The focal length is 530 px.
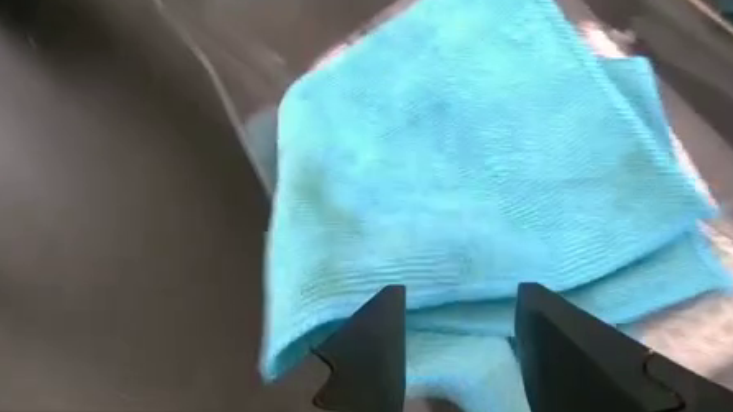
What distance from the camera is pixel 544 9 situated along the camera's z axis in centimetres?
21.7

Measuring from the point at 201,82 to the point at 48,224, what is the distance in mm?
131

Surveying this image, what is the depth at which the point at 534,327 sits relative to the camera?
0.293ft

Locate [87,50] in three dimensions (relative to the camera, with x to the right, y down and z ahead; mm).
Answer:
(-195, -110, 391)

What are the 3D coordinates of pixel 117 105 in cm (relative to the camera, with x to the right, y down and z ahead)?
(-16.2, -6.5, 36.2)

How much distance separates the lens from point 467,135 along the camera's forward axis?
0.214 metres

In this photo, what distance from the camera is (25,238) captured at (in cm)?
35.2

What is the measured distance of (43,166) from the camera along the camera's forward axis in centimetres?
36.8

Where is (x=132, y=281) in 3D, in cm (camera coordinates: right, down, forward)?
(-13.2, 4.3, 31.1)

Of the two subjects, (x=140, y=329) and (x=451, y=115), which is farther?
(x=140, y=329)

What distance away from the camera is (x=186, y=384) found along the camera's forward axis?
277 millimetres

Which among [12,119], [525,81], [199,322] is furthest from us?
[12,119]

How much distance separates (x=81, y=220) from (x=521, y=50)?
0.279 meters

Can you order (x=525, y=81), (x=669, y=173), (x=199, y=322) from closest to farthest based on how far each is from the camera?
1. (x=669, y=173)
2. (x=525, y=81)
3. (x=199, y=322)

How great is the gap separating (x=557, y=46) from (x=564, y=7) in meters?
0.072

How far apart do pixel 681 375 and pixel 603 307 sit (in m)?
0.121

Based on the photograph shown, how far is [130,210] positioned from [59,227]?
0.174 feet

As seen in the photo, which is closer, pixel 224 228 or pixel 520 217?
pixel 520 217

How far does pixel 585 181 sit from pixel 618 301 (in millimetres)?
44

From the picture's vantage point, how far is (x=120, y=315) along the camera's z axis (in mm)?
306

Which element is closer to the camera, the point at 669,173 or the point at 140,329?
the point at 669,173

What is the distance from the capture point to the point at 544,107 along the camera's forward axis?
206 mm

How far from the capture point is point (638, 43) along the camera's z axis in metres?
0.246
